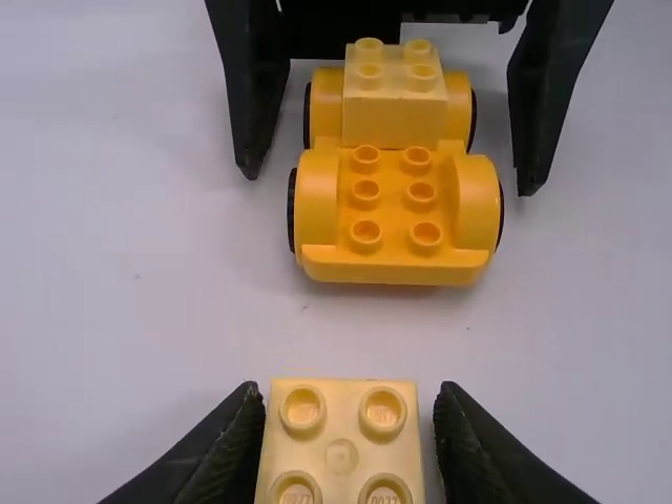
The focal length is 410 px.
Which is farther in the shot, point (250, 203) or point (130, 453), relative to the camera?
point (250, 203)

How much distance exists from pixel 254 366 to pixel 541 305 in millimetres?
88

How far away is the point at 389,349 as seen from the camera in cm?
11.7

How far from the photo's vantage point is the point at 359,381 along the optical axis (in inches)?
3.50

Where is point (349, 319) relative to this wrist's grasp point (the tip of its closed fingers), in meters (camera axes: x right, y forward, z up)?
(0.001, 0.027, 0.016)

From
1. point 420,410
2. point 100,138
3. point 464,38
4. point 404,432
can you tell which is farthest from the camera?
point 464,38

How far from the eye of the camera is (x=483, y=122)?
0.184 m

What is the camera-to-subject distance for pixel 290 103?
0.190 meters

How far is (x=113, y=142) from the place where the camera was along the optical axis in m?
0.172

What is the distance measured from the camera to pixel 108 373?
0.111 m

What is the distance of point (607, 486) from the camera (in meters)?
0.096

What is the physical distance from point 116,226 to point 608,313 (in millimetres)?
165

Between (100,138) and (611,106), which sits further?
(611,106)

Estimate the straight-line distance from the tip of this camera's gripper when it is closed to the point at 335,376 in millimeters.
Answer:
17

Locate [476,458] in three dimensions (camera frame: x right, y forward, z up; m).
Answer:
(0.021, 0.066, -0.033)

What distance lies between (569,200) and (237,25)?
0.133 metres

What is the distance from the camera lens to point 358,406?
0.281 ft

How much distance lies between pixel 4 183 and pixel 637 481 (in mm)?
224

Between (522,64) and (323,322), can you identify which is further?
(522,64)

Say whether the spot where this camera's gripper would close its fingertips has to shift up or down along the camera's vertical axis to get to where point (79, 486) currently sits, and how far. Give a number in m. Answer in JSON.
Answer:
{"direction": "down", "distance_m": 0.019}

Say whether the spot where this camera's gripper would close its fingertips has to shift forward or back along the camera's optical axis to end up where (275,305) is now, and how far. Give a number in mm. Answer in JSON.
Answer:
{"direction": "forward", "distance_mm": 30}

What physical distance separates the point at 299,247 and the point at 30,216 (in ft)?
0.345

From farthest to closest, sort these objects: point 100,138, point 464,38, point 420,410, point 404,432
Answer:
point 464,38 → point 100,138 → point 420,410 → point 404,432

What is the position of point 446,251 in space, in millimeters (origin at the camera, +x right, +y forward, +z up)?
(28, 112, 1)

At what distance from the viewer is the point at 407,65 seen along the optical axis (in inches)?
5.25

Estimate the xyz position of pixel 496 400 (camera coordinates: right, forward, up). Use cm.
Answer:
(4.0, 10.8, -3.8)

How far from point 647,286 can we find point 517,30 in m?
0.177
